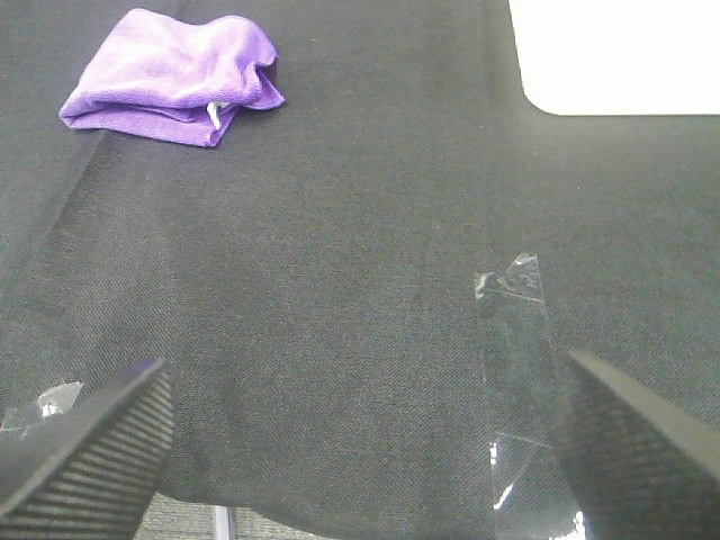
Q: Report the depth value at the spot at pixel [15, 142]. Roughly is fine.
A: 47 centimetres
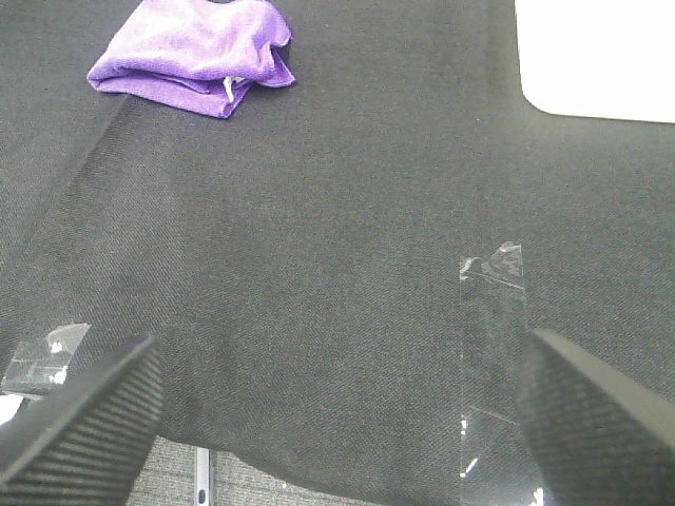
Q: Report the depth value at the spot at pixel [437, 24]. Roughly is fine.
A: 51 centimetres
